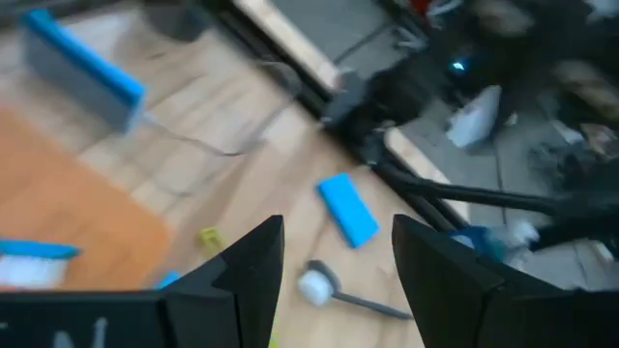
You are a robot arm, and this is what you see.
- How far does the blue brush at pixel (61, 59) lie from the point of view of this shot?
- 0.271 metres
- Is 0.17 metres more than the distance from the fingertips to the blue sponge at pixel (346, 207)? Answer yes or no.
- no
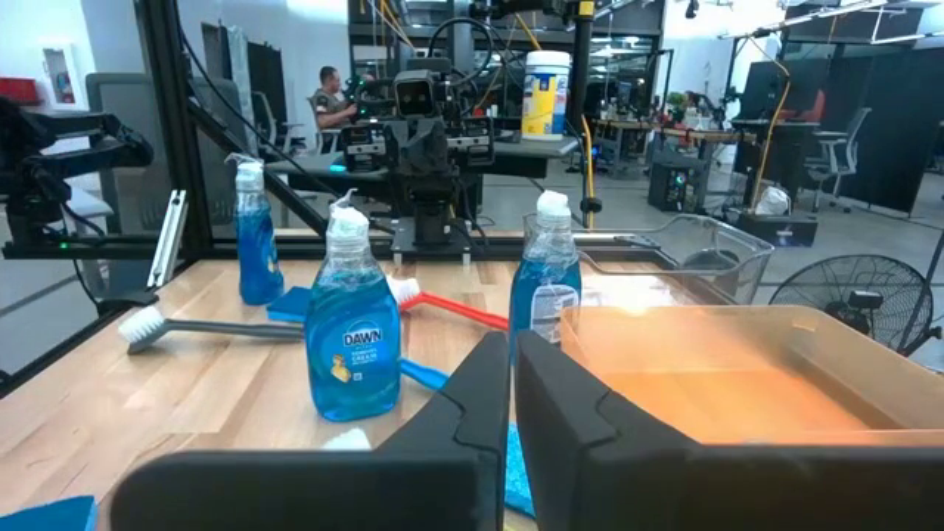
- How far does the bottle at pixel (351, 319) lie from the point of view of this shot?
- 0.350 metres
